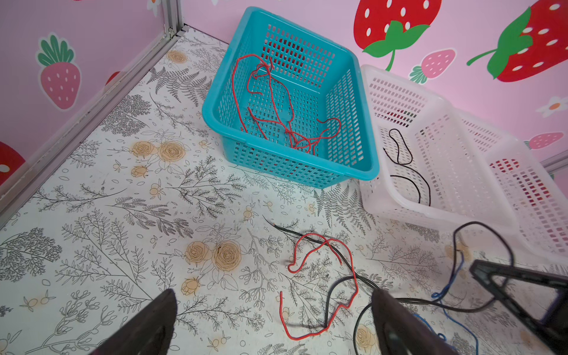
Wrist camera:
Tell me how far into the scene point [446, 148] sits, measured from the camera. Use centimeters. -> 46.5 cm
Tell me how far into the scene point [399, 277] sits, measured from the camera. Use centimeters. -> 34.6 cm
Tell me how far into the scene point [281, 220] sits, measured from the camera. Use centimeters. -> 32.8 cm
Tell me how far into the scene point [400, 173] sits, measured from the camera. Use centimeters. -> 46.7 cm
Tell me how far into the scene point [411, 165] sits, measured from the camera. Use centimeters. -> 49.7 cm
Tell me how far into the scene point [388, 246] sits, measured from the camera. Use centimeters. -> 37.0 cm
